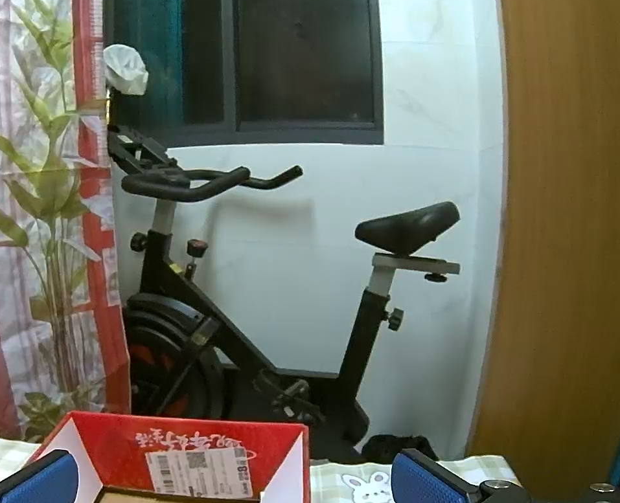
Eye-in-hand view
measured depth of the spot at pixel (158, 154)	128.7 cm.
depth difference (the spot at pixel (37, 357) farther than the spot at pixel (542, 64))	23.4 cm.
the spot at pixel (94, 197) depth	106.5 cm.
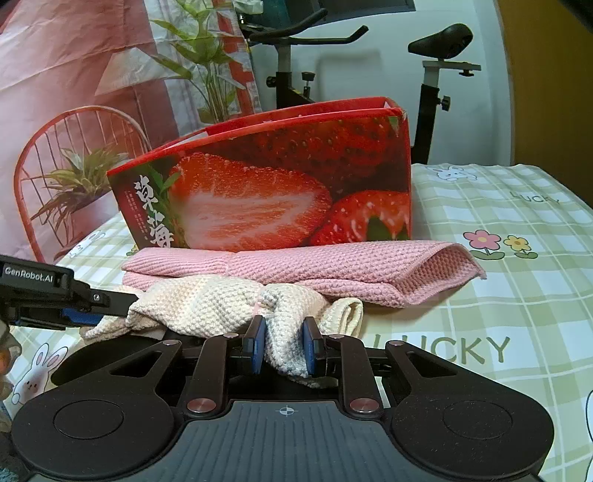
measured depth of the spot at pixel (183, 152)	21.4 cm.
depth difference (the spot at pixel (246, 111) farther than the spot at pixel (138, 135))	28.9 cm.
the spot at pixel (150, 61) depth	58.1 cm.
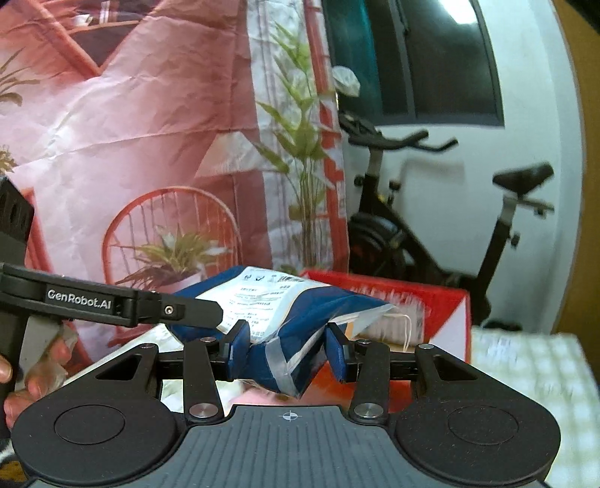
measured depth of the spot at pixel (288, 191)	92.3 cm.
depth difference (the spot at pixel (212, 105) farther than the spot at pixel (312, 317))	53.2 cm.
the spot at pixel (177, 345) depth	54.0 cm.
